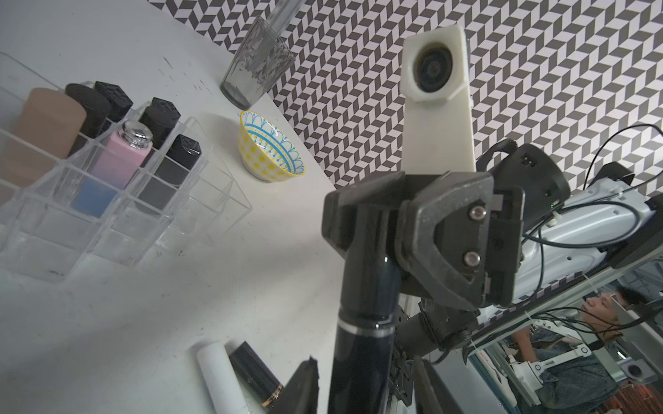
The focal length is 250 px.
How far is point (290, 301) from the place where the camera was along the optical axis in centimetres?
31.2

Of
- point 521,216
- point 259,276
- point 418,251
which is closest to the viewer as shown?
point 418,251

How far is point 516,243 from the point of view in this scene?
0.413ft

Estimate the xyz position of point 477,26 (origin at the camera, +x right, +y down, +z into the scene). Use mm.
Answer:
(346, -397, 581)

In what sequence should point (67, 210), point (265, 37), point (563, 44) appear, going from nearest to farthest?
point (67, 210) → point (265, 37) → point (563, 44)

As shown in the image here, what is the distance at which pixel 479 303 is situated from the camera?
0.110 metres

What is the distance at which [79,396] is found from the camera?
148mm

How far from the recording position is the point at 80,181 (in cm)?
17.1

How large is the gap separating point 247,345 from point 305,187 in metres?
0.385

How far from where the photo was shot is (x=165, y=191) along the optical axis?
0.697ft

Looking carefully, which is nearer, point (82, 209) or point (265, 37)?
point (82, 209)

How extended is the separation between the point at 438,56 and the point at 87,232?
0.842ft

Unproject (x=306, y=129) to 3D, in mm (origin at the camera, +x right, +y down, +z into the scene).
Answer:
(-67, -213, 766)

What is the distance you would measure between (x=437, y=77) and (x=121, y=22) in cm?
50.9

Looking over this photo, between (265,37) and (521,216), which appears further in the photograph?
(265,37)

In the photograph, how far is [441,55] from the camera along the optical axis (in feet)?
0.452

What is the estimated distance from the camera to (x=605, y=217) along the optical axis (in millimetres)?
267

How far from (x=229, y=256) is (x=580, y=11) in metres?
0.814

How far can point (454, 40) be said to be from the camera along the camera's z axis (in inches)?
5.24

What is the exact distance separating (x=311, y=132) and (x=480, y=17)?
489mm

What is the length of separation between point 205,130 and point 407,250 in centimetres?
41.8

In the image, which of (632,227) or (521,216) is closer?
(521,216)

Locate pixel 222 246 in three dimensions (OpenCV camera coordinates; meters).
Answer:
(-0.122, 0.044, 0.289)
